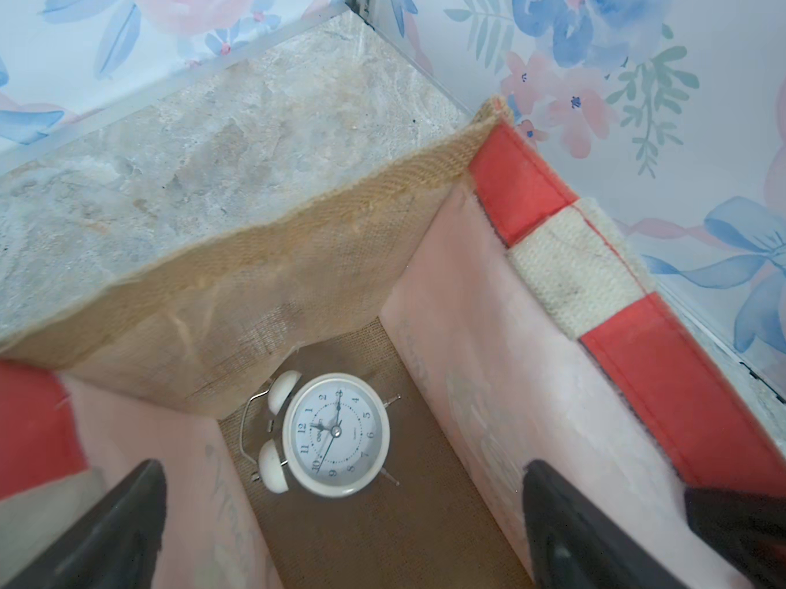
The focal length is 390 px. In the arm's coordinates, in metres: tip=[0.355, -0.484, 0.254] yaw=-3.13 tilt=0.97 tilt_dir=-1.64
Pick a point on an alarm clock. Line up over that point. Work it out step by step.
Alarm clock: at (336, 433)
Where the gripper would land: (319, 476)
Offset right in the picture: about 0.011 m
Offset up in the picture: about 0.026 m
Picture right, in the arm's axes = (cos(yaw), sin(yaw)) = (cos(-3.13), sin(-3.13)) = (-1.000, -0.012)
Picture up, in the arm's axes = (-sin(yaw), cos(yaw)) = (0.012, -1.000)
Move = offset right * picture right + offset up * picture up = 0.011 * (-1.000, -0.012) + 0.026 * (0.012, -1.000) = (-0.011, -0.026) m
New position = tip + move = (0.355, -0.484) + (-0.011, -0.026) = (0.344, -0.510) m
Length of the move = sqrt((-0.011)^2 + (-0.026)^2) = 0.028 m
Lined up already (within 0.02 m)? 0.028 >= 0.02, so no
